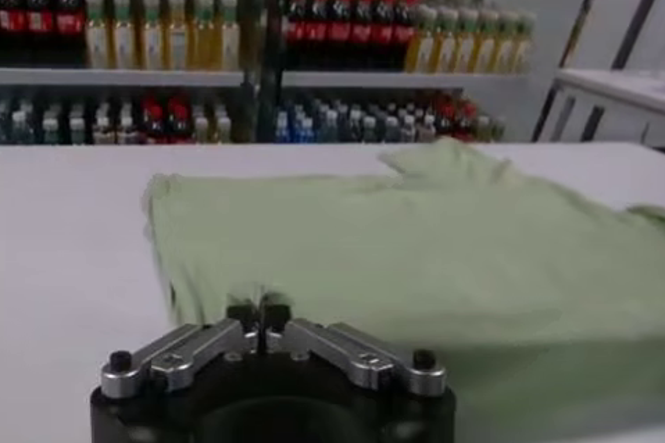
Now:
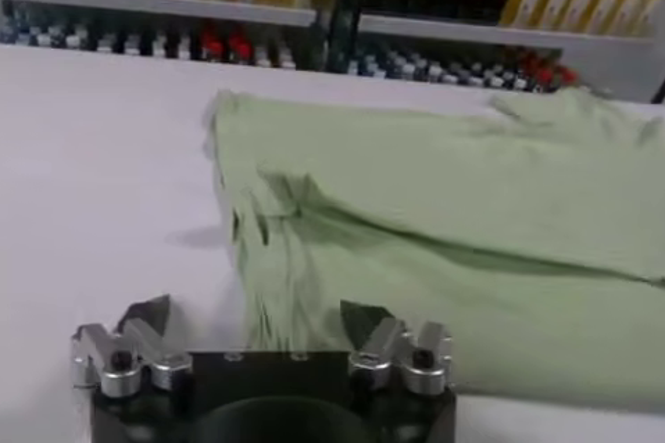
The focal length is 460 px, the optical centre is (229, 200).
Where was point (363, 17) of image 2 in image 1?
[285, 74]
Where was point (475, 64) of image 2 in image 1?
[390, 104]
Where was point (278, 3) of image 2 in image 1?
[209, 68]
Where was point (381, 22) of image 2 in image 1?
[302, 78]
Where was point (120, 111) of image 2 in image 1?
[71, 200]
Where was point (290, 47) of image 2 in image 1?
[225, 103]
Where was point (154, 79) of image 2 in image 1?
[99, 165]
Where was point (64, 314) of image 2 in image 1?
[42, 381]
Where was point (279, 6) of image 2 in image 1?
[210, 70]
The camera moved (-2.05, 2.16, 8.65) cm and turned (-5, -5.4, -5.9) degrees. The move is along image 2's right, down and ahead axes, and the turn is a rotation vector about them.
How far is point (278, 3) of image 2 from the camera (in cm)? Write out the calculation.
Same point in image 1: (209, 68)
Lens distortion: small
Corrected for the turn = (209, 68) rotated by (5, 5.4, 5.9) degrees = (269, 24)
Disparity in y = 24 − 3 = 21 px
Pixels from centre = 24 − 200 = -176 px
Depth = (focal length × move down − pixels from centre × move ahead) ÷ disparity = (460 × 2.16 − (-176) × 8.65) ÷ 21 = (993.6 − (-1522.4)) ÷ 21 = 2516 ÷ 21 = 119.8 cm
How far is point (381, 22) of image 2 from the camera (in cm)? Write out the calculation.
Same point in image 1: (302, 78)
Lens distortion: small
Corrected for the turn = (302, 78) rotated by (5, 5.4, 5.9) degrees = (365, 42)
Disparity in y = 42 − 22 = 20 px
Pixels from centre = 42 − 200 = -158 px
Depth = (focal length × move down − pixels from centre × move ahead) ÷ disparity = (460 × 2.16 − (-158) × 8.65) ÷ 20 = (993.6 − (-1366.7)) ÷ 20 = 2360.3 ÷ 20 = 118.0 cm
